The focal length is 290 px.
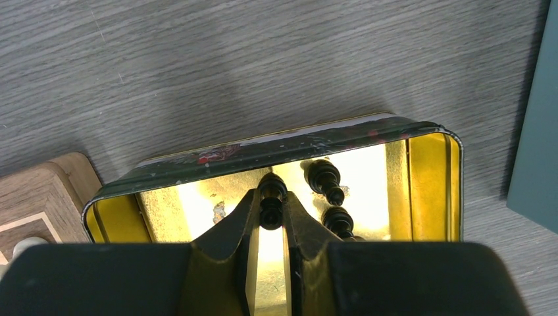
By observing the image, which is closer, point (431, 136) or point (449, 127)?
point (431, 136)

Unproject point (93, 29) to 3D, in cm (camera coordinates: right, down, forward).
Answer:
(-9.8, -7.1, 15.1)

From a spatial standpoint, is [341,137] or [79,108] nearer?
[341,137]

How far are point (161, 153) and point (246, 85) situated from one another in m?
0.065

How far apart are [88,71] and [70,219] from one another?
82 millimetres

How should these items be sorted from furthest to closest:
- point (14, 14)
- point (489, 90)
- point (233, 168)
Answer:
point (489, 90) → point (14, 14) → point (233, 168)

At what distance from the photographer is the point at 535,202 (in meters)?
0.164

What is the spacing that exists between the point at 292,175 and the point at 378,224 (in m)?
0.067

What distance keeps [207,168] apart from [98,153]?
88 mm

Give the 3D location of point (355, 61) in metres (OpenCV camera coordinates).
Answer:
(0.045, -0.057, 0.162)

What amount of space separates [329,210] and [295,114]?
0.213 feet

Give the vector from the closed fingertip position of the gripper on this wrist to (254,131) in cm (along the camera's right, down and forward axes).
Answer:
(-1.0, -3.6, 2.1)

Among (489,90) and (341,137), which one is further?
(489,90)

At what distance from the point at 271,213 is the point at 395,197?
0.299 ft

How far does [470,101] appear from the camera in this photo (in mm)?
171

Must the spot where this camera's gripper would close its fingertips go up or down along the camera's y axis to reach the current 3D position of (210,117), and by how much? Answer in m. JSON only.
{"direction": "up", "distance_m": 0.044}

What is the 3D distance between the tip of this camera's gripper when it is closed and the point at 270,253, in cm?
5.9

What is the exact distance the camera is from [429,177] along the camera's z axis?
15.4cm

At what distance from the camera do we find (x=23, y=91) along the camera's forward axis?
0.158 meters

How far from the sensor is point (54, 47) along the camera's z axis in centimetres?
15.2

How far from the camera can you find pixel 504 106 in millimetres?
173

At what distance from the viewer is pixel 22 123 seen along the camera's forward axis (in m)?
0.162

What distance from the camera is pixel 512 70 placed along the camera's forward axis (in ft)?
0.548

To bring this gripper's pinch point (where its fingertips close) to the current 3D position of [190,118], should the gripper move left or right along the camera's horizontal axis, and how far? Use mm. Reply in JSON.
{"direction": "left", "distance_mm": 47}

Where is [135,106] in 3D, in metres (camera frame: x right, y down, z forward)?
(-0.081, -0.031, 0.163)

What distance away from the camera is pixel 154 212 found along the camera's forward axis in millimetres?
176

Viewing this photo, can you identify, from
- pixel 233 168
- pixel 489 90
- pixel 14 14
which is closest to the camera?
pixel 233 168
